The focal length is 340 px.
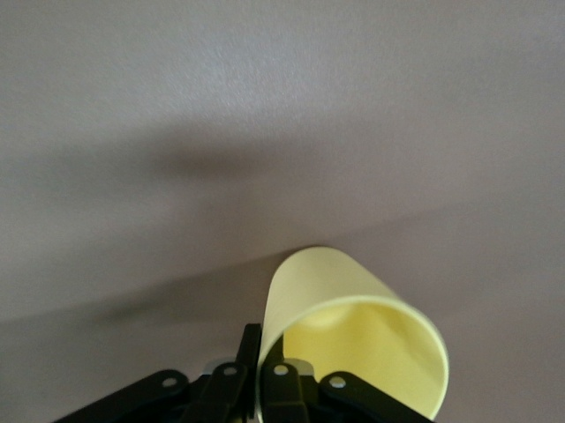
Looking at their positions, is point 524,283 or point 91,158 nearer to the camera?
point 91,158

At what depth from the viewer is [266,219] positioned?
0.196 meters

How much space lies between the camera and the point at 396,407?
0.097 meters

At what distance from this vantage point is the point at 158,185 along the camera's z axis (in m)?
0.180

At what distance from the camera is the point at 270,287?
203 mm

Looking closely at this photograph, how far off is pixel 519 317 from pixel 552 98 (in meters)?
0.153

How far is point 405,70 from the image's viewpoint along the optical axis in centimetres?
18.4

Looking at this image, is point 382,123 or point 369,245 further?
point 369,245

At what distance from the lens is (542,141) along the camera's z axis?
8.29 inches

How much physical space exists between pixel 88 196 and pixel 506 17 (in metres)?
0.243

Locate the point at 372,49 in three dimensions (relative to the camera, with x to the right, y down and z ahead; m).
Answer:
(0.046, -0.087, 0.178)

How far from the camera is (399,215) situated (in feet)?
0.684

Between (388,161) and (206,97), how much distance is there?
107 mm

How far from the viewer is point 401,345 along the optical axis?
0.577ft

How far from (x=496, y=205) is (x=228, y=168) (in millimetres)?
170

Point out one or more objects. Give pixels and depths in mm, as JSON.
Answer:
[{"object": "cup", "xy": [353, 327], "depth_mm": 211}]

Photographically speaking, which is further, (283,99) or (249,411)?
(283,99)

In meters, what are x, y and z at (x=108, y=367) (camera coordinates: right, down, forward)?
(-0.106, 0.091, 0.203)
